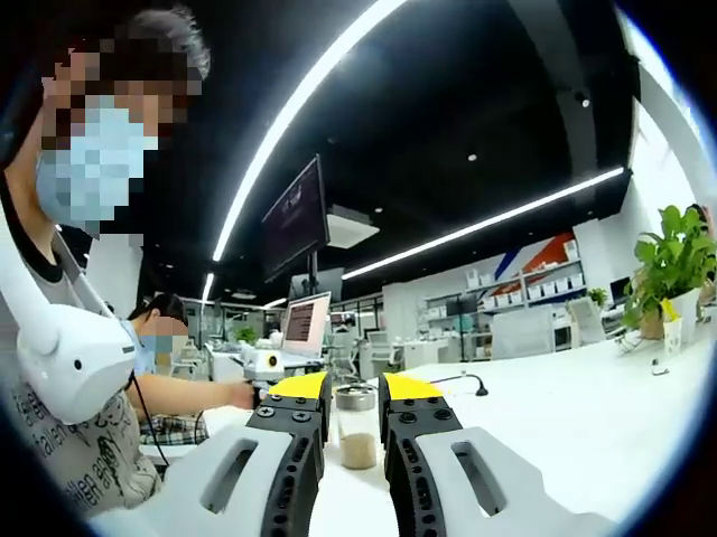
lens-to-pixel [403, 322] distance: 5.6m.
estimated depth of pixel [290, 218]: 1.0m.
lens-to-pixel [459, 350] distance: 4.1m.
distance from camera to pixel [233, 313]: 5.0m.
